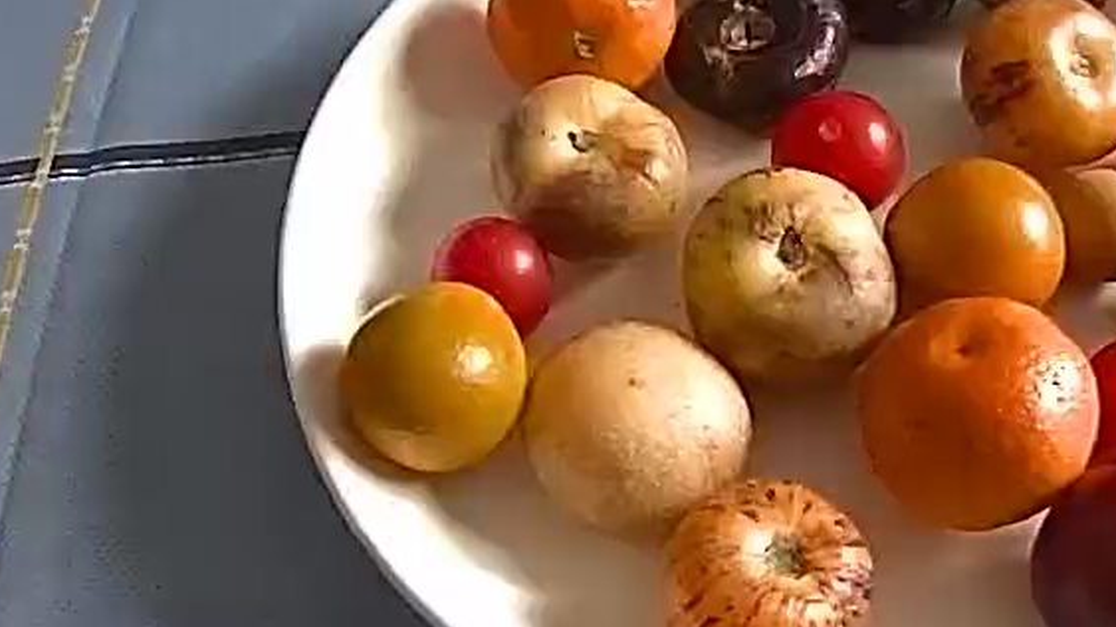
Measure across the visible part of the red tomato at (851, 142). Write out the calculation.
Physical size ≈ 3.0 cm
Opposite edges: (784, 115), (905, 165)
Size in the image = √((905 - 784)² + (165 - 115)²) = 131 px
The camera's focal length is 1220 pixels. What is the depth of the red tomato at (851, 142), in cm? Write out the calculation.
Distance = focal length · physical size / size in the image = 1220 · 3.0 / 131 = 27.9 cm
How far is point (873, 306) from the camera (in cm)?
24.7
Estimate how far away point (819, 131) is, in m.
0.272
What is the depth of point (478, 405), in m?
0.232
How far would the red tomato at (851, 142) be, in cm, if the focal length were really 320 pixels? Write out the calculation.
Distance = focal length · physical size / size in the image = 320 · 3.0 / 131 = 7.3 cm
